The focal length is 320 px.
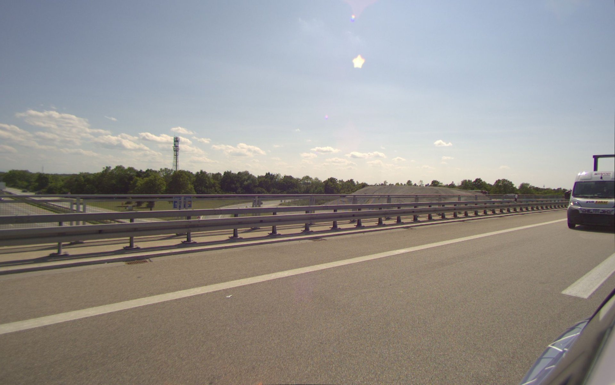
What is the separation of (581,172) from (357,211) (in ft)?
36.5

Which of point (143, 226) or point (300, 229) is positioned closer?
point (143, 226)

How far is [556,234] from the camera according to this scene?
37.0 ft

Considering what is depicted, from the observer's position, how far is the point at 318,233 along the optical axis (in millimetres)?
10395

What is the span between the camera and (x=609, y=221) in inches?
495

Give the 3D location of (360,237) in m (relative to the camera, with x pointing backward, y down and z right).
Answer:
(-10.15, 1.49, 1.83)

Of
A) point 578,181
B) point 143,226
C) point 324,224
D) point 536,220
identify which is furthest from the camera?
point 536,220

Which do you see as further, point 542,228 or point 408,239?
point 542,228

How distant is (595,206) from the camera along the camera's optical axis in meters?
12.8

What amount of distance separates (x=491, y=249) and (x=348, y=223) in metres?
5.57

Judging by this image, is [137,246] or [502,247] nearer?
[137,246]

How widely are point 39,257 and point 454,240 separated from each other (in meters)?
10.4

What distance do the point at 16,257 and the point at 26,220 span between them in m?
0.73

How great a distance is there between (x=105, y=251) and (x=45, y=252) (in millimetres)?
1108

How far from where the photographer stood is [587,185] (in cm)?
1470

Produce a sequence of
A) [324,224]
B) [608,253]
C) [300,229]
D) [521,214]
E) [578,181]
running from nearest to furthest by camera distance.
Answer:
[608,253] → [300,229] → [324,224] → [578,181] → [521,214]

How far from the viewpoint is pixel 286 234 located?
991 centimetres

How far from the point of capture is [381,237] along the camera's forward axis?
33.6 ft

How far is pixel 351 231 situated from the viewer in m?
11.1

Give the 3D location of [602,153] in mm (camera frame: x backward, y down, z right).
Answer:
(-49926, -5370, 46956)

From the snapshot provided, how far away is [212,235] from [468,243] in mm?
7425

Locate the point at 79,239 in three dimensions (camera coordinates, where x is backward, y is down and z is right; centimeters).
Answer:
(-651, 100, -459)

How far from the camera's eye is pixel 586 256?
294 inches
